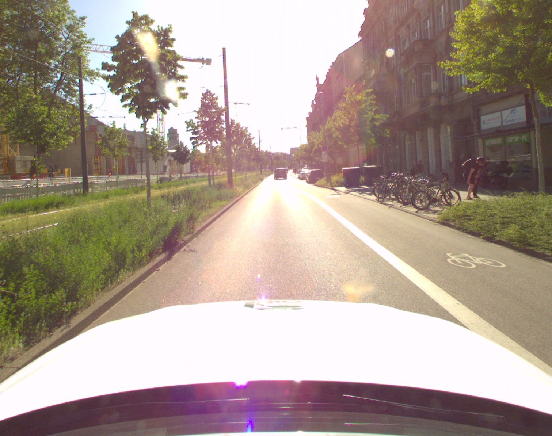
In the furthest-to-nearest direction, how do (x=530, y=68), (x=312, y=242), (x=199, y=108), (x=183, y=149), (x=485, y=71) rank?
1. (x=183, y=149)
2. (x=199, y=108)
3. (x=485, y=71)
4. (x=530, y=68)
5. (x=312, y=242)

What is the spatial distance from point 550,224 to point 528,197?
206 centimetres

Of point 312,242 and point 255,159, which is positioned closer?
point 312,242

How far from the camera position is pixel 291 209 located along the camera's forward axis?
45.0ft

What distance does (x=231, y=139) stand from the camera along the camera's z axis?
27743 millimetres

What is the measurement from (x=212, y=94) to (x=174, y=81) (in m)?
10.3

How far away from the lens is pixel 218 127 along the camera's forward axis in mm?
18499

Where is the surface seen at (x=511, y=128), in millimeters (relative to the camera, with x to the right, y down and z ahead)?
(9576, -3618, 14291)

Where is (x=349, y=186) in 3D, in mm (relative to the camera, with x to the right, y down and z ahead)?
(5467, -2451, 26737)

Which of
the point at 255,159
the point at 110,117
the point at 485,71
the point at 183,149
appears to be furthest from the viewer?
the point at 255,159

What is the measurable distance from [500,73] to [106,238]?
32.5 ft

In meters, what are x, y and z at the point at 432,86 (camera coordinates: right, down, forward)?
(10.58, -8.81, 23.24)

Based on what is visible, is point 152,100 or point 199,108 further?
point 199,108

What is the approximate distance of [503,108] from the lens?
16633 mm

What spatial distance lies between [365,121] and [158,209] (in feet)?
69.9

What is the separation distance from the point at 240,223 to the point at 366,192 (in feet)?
39.5

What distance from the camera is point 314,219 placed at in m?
10.8

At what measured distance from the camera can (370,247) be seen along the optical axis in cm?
709

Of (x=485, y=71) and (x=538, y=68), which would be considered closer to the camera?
(x=538, y=68)

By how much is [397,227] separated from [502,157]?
43.9 feet

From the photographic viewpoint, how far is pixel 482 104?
1811 cm

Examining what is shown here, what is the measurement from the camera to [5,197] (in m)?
17.8

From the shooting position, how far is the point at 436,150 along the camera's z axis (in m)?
24.1
